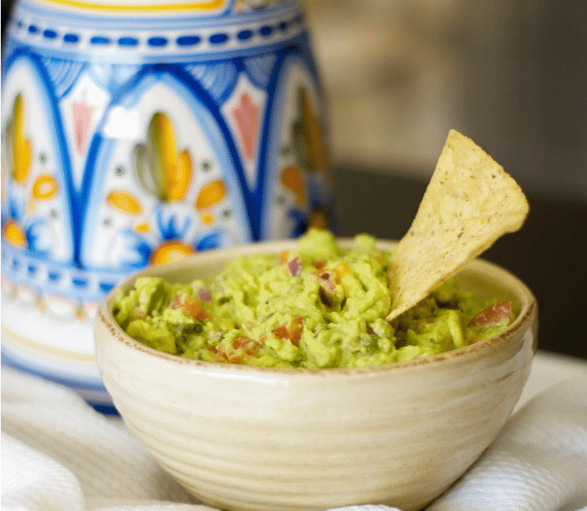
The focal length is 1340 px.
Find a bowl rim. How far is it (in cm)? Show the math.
Position in the image: (322, 372)
Edge pixels: (97, 319), (532, 322)
Span in pixels = √((532 - 97)² + (322 - 319)²) = 435 px
Actual span ≈ 12.1 cm
Depth = focal length · actual span / span in pixels = 1340 · 12.1 / 435 = 37.3 cm
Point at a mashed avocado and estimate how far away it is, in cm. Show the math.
Position in the image: (304, 310)
Edge pixels: (113, 310), (511, 313)
Span in pixels = √((511 - 113)² + (313 - 310)²) = 398 px
Actual span ≈ 11.5 cm
Depth = focal length · actual span / span in pixels = 1340 · 11.5 / 398 = 38.7 cm
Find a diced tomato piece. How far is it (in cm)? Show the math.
Position in the image: (494, 316)
Edge pixels: (469, 323), (511, 309)
Span in pixels = √((511 - 469)² + (323 - 309)²) = 44 px
Actual span ≈ 1.3 cm
Depth = focal length · actual span / span in pixels = 1340 · 1.3 / 44 = 39.6 cm
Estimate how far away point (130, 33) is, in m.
0.45
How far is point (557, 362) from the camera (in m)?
0.51
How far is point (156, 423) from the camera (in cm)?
37.4
